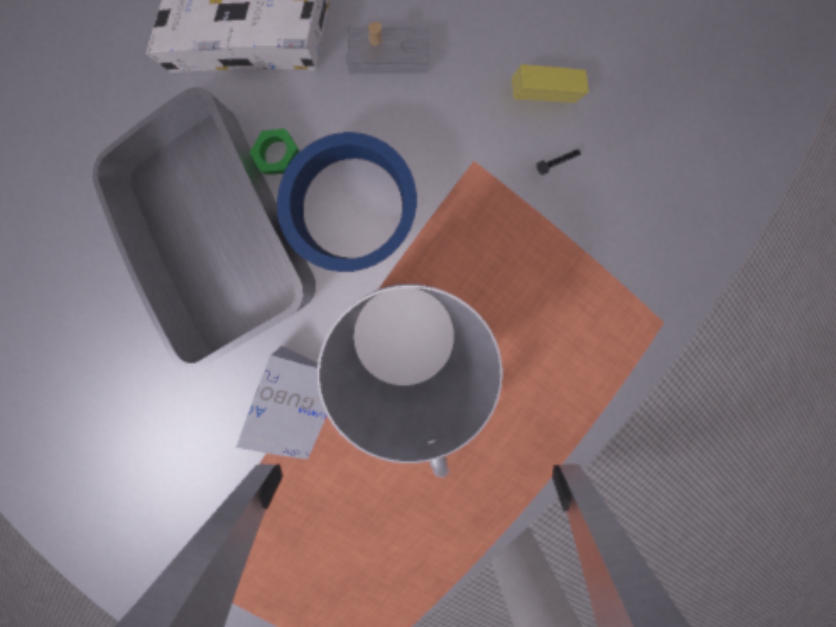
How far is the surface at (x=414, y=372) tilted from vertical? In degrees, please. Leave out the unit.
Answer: 89
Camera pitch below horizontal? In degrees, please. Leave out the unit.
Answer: 81
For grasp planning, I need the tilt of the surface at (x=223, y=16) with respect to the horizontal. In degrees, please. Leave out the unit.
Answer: 0
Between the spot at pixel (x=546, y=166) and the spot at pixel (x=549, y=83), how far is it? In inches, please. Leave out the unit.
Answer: 2.6
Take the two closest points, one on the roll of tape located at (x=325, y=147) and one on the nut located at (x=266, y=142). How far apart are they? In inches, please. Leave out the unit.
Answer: 0.4
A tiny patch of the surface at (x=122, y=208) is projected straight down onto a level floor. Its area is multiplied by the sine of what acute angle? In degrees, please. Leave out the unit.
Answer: 0
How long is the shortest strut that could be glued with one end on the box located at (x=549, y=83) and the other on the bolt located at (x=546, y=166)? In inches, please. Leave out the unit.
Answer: 1.7
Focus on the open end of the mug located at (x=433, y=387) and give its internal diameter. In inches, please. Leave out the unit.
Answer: 3.7
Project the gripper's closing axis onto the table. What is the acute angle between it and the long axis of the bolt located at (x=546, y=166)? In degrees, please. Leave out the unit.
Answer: 25
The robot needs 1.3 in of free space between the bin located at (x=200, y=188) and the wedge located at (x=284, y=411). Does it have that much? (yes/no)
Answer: No
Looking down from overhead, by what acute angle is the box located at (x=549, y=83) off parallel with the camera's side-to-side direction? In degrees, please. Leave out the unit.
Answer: 4
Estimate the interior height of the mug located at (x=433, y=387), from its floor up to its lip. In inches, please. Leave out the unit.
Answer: 4.4
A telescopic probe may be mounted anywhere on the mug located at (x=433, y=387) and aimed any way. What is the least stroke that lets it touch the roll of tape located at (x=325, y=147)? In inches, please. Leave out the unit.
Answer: 0.6
